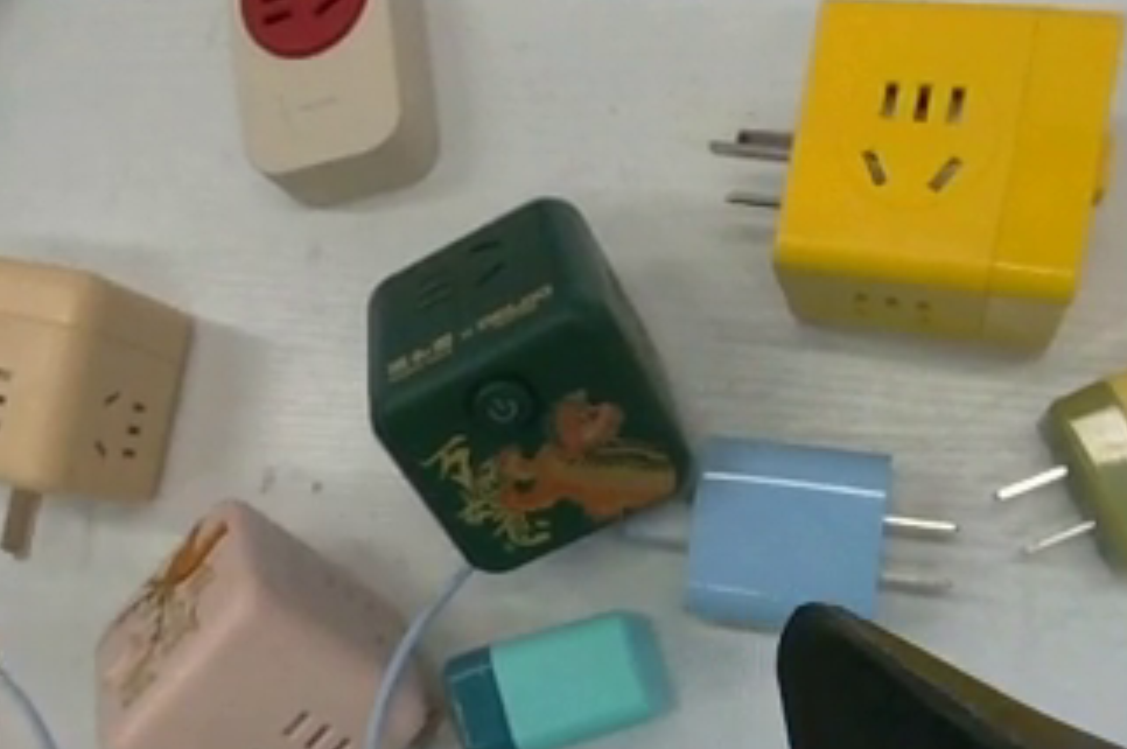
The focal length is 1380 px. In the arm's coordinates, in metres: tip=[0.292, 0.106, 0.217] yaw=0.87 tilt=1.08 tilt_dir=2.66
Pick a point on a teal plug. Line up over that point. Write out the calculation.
Teal plug: pixel (558, 687)
Spot straight below the gripper: (676, 673)
Gap right in the picture ≈ -0.024 m
Gap up in the picture ≈ -0.003 m
Picture right, in the arm's axes = (cos(yaw), sin(yaw)) = (cos(0.87), sin(0.87)) = (0.645, 0.764)
Picture up, in the arm's axes = (-sin(yaw), cos(yaw)) = (-0.764, 0.645)
Move = gap right × picture right + gap up × picture up = -0.024 × (0.645, 0.764) + (-0.003) × (-0.764, 0.645) = (-0.013, -0.020) m
Goal = tip + move = (0.292, 0.106) + (-0.013, -0.020) = (0.279, 0.086) m
Length of the move = √((-0.013)² + (-0.020)²) = 0.024 m
Lined up before moving (within 0.02 m)? 0.024 ≥ 0.02, so no
